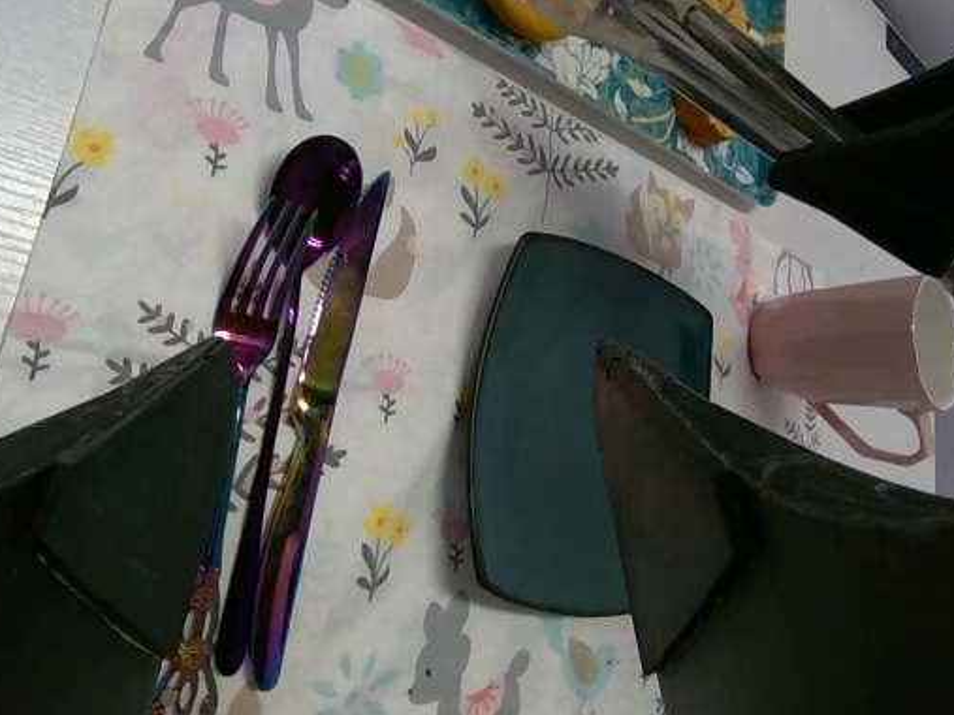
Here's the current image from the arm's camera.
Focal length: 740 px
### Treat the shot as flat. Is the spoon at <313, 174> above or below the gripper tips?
Above.

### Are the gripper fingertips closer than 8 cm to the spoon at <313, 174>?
No.

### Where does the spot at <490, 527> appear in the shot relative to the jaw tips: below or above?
Below.

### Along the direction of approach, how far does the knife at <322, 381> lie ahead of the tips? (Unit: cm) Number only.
7.8

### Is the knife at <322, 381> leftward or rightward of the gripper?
left

